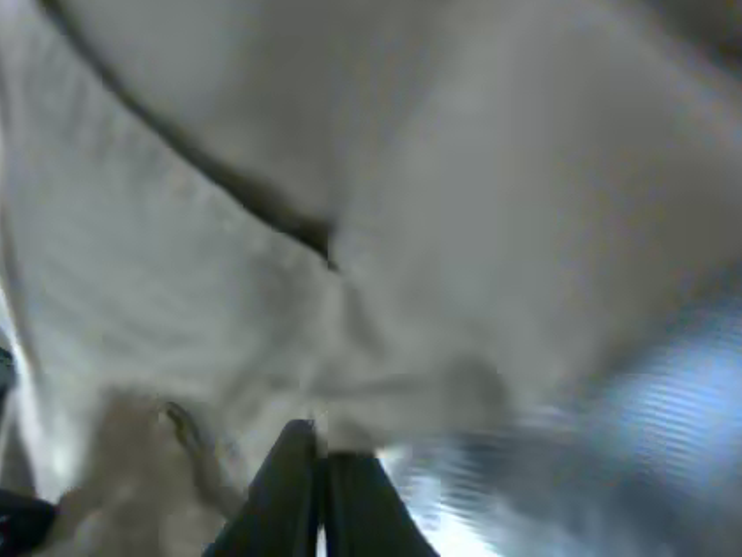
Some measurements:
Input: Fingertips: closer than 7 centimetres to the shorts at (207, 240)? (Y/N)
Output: N
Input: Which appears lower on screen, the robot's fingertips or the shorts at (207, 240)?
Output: the robot's fingertips
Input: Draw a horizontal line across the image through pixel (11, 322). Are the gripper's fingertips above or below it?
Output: below
